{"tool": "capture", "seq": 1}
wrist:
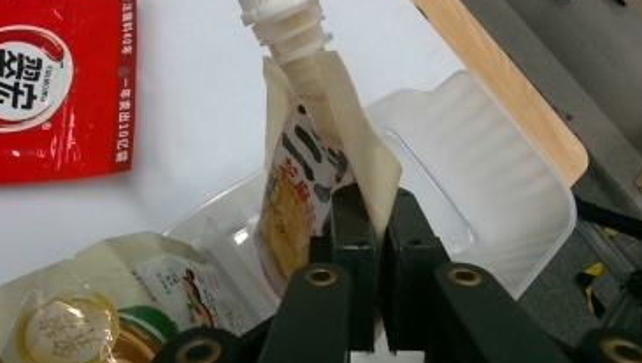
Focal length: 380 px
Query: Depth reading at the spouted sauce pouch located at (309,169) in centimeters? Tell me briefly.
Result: Somewhere near 12.1 cm.
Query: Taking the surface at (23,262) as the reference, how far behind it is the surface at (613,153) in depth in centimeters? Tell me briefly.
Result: Depth difference is 107.9 cm.
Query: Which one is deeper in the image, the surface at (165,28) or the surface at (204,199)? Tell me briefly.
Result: Looks like the surface at (165,28).
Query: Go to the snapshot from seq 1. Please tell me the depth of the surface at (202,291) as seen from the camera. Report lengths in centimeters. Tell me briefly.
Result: Somewhere near 15.9 cm.
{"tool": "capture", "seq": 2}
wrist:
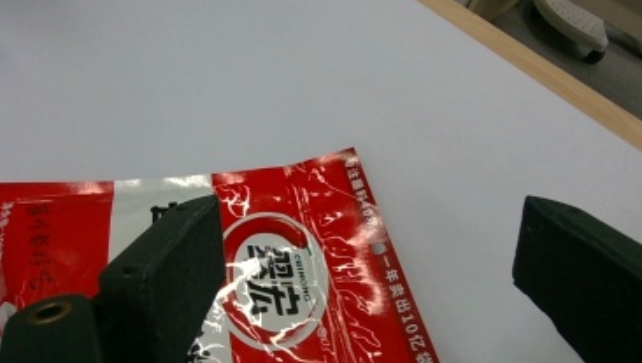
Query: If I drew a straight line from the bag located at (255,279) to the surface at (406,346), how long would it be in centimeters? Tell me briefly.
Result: approx 9.0 cm
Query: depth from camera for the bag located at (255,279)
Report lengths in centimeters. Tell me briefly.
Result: Approximately 21.8 cm.
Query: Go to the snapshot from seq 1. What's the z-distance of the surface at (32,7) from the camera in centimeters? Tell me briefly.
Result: 28.2 cm from the camera.
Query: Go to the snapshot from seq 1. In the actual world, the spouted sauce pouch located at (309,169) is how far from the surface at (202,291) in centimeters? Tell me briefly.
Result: About 7.8 cm.
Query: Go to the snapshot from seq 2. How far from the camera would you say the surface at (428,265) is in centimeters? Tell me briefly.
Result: I'd say 24.4 cm.
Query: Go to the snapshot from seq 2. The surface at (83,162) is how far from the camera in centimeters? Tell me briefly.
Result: 25.0 cm from the camera.
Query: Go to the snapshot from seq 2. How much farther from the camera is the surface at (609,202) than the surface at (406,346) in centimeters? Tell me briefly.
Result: Depth difference is 10.8 cm.
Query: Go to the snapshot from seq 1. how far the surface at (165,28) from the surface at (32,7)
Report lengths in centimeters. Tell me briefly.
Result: 8.8 cm
